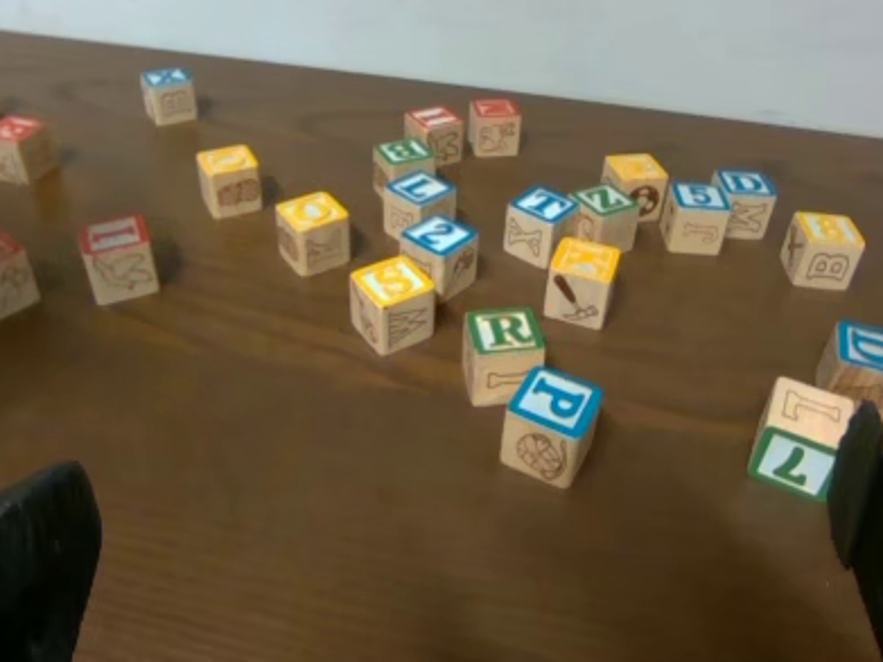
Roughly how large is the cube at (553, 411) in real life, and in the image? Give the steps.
Actual size ≈ 4.1 cm
Endpoints: (531, 474), (567, 375)
Size in the image = √((567 - 531)² + (474 - 375)²) = 105 px
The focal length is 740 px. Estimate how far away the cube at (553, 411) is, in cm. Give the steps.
Distance from the camera = focal length × actual size / size in the image = 740 × 4.1 / 105 = 28.9 cm
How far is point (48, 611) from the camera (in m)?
0.080
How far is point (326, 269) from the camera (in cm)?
39.3
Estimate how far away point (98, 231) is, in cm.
35.9
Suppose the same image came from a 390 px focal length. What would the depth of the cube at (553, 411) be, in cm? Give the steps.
Distance from the camera = focal length × actual size / size in the image = 390 × 4.1 / 105 = 15.2 cm
